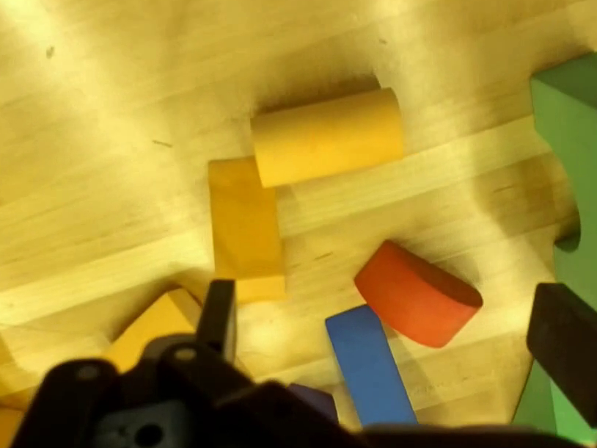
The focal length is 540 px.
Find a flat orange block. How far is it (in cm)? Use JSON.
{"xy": [246, 228], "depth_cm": 29.4}
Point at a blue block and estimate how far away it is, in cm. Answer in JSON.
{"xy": [370, 367], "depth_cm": 36.5}
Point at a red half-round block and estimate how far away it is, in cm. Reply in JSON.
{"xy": [417, 293], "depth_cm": 32.0}
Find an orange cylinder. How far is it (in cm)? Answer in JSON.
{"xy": [327, 136], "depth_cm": 26.6}
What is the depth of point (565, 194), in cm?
33.3
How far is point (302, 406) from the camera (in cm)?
9.1
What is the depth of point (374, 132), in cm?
26.5
